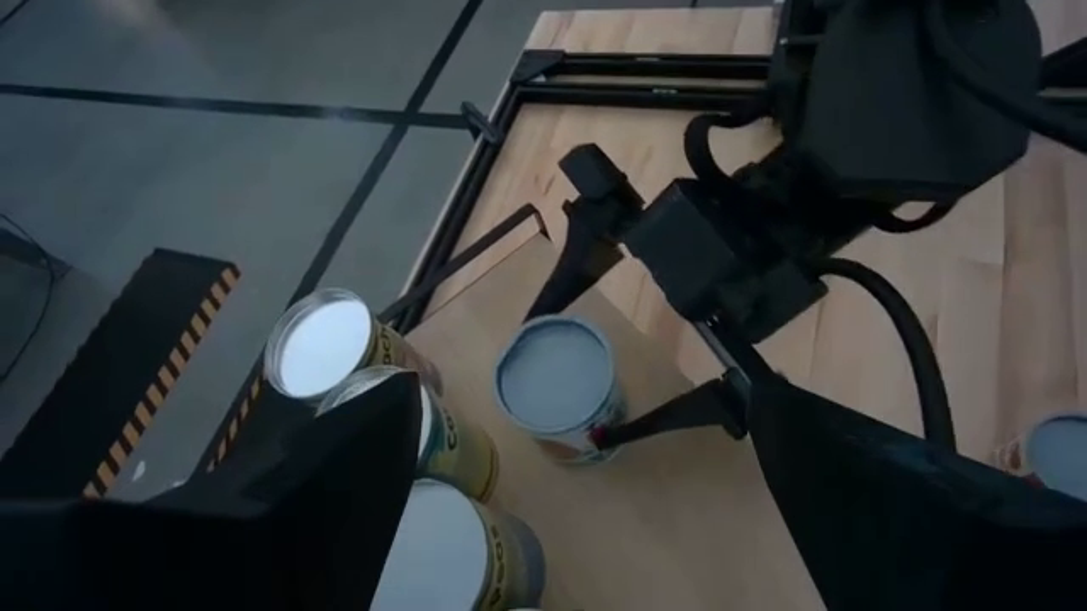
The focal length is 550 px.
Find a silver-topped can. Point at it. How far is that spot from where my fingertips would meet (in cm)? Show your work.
Where the fingertips would meet: pixel (598, 406), depth ≈ 11.0 cm
Silver-topped can: pixel (330, 340), depth ≈ 30.3 cm
Ahead = object depth - fingertip depth = 30.3 - 11.0 = 19.3 cm
Right of the fingertips ≈ -13.0 cm
Down from the fingertips ≈ -0.3 cm
Straight-line distance = √(ahead² + right² + down²) = √(19.3² + (-13.0)² + (-0.3)²) = 23.3 cm
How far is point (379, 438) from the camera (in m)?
0.082
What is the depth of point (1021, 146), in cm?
15.2
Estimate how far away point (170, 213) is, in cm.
215.6
